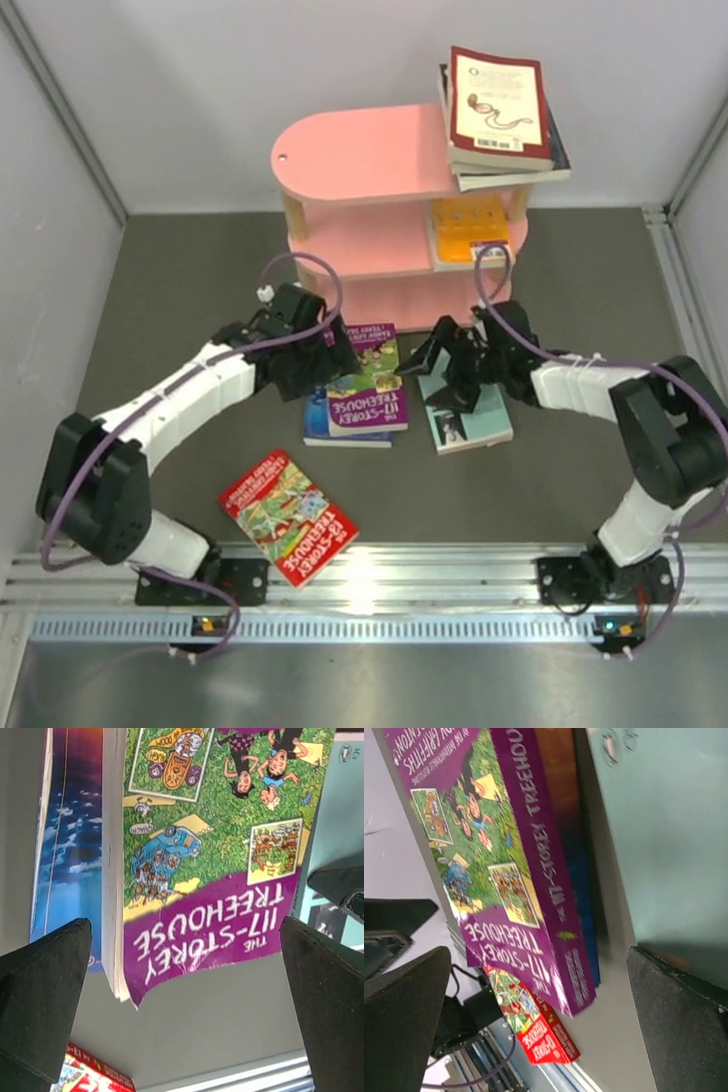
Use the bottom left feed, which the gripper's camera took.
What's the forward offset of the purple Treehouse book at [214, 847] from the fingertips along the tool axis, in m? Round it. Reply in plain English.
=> Moving straight along its axis, the tool tip reaches the level of the purple Treehouse book at [214, 847] after 0.05 metres.
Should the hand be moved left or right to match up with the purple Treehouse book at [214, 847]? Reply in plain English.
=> Aligning the TCP with the purple Treehouse book at [214, 847] requires a shift to the right.
